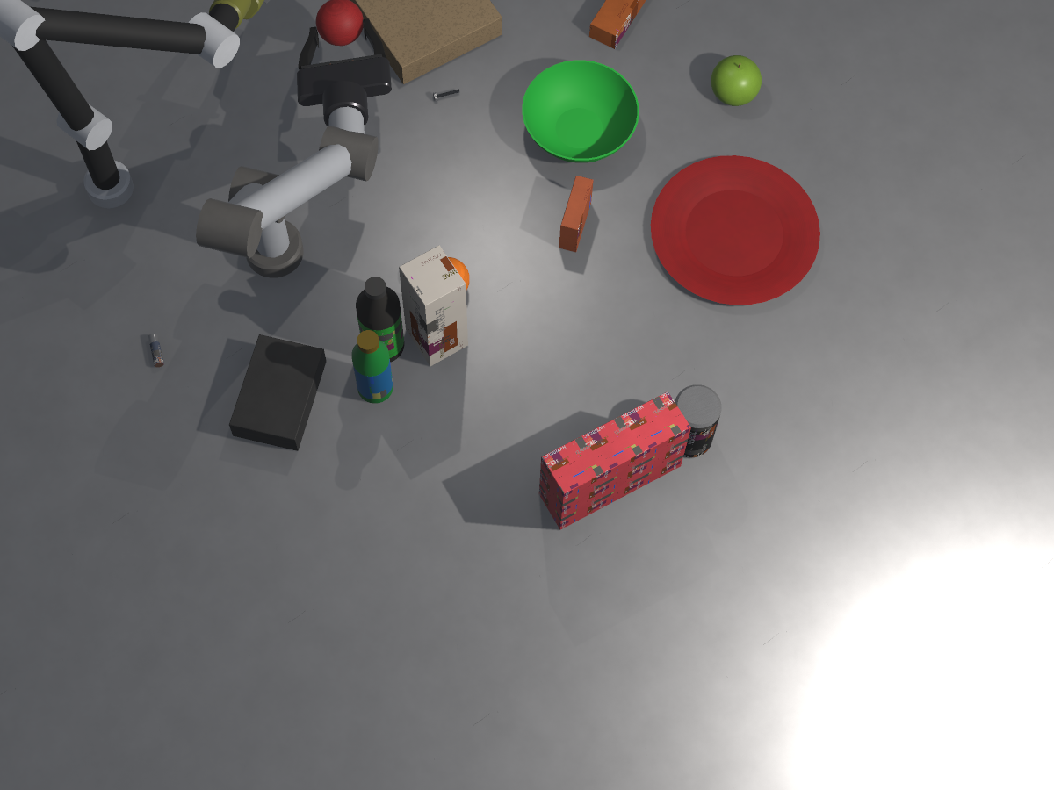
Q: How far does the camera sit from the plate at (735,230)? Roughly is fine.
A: Around 9 feet
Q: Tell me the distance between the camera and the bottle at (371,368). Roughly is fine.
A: Around 8 feet
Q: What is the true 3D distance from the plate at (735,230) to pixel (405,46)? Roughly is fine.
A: Around 2 feet
